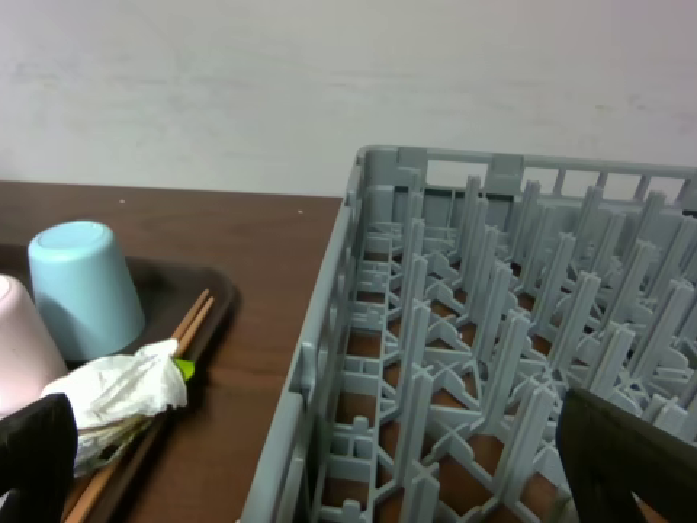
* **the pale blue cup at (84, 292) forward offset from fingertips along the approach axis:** 209 mm
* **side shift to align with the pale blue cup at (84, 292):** 160 mm to the left
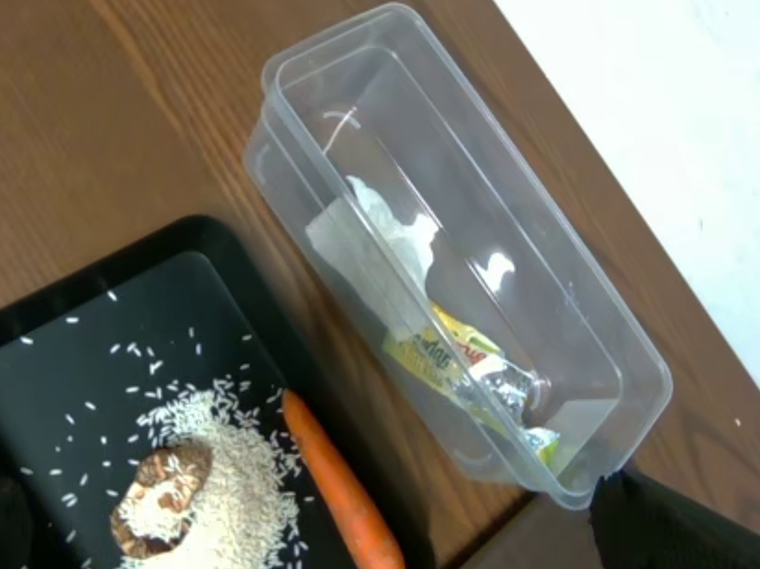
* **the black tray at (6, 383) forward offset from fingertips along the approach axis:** 212 mm
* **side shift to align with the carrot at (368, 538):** 34 mm to the right
